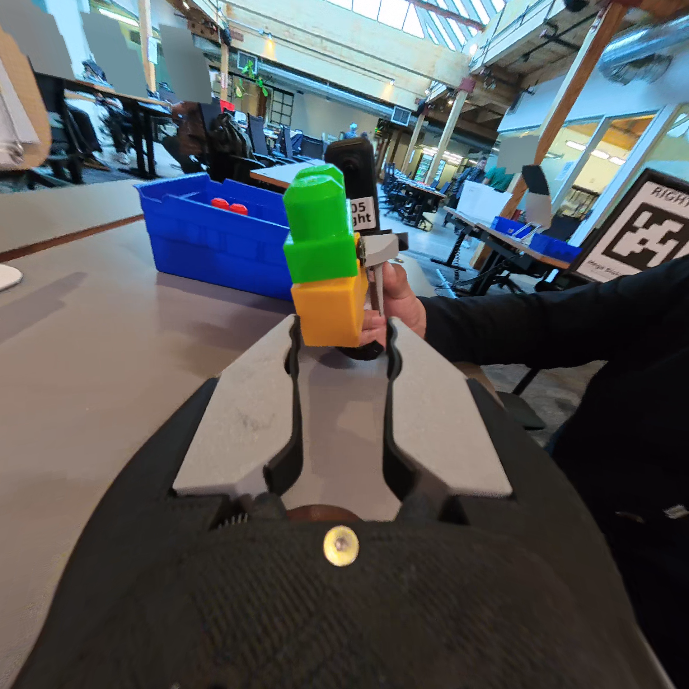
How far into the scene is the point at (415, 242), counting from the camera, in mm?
Approximately 4871 mm.
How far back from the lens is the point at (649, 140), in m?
Somewhere near 3.498 m.
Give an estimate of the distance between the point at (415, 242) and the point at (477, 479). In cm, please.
About 524.9 cm.
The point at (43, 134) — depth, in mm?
The point at (43, 134) sits about 278 mm away.
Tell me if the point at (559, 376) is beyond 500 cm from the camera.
No
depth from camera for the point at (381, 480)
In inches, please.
About 8.6 in.
